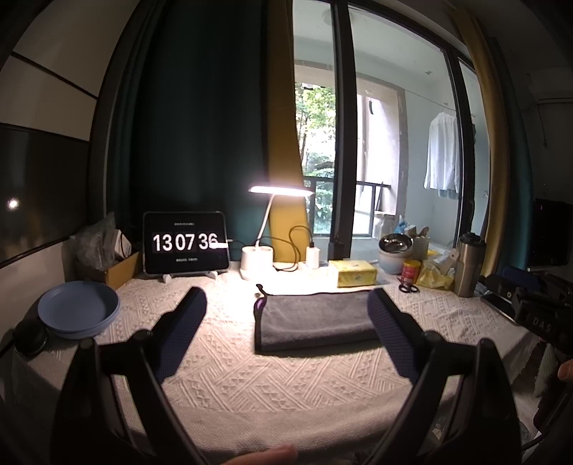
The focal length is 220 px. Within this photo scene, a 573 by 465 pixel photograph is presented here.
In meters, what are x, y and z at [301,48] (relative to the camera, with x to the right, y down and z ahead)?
(0.196, -2.150, 1.901)

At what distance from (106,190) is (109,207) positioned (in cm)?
5.3

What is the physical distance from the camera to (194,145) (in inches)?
22.93

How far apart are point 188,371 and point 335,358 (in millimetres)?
223

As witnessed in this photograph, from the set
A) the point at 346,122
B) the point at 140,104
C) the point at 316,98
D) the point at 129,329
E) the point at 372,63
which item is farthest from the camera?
the point at 316,98

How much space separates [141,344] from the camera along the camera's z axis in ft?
0.20

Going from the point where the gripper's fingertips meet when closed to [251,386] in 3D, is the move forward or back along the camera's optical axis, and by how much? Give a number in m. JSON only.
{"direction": "forward", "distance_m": 0.104}

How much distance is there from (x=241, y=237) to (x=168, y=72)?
0.60 metres

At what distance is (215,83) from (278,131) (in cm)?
25.9

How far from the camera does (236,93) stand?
543mm

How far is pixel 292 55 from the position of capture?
19.97 inches

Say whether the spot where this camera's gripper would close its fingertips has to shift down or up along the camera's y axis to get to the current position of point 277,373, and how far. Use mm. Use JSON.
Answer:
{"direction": "down", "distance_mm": 167}

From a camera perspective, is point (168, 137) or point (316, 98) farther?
point (316, 98)

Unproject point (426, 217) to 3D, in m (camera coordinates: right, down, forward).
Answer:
(1.798, -0.179, 2.369)

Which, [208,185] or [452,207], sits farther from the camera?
[452,207]

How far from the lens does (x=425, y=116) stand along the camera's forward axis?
6.685ft

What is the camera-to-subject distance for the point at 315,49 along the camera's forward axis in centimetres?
190.0

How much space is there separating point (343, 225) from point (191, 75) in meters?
0.77

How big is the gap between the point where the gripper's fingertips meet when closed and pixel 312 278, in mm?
522

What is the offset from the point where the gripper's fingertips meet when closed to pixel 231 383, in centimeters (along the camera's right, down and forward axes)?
(-7.0, 16.8, 10.3)

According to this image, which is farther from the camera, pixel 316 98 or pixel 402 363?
pixel 316 98

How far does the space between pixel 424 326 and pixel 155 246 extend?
2.233 ft

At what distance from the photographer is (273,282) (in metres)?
0.59

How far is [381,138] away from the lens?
2501 millimetres

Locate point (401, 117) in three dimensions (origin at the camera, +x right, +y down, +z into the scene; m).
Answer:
(1.420, -1.380, 2.132)

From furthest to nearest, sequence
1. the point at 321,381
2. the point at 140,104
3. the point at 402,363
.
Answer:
1. the point at 140,104
2. the point at 321,381
3. the point at 402,363

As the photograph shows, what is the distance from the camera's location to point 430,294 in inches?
19.25
